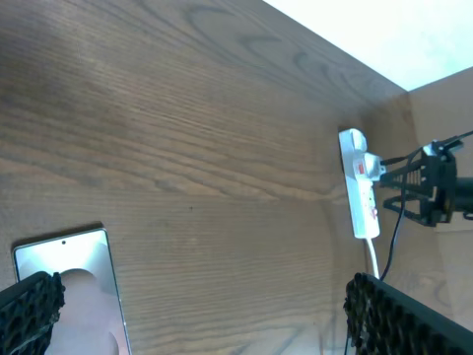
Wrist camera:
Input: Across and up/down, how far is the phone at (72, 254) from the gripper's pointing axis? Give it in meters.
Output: 0.114 m to the left, then 0.108 m down.
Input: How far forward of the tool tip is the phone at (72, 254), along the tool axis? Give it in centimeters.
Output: 14.6 cm.
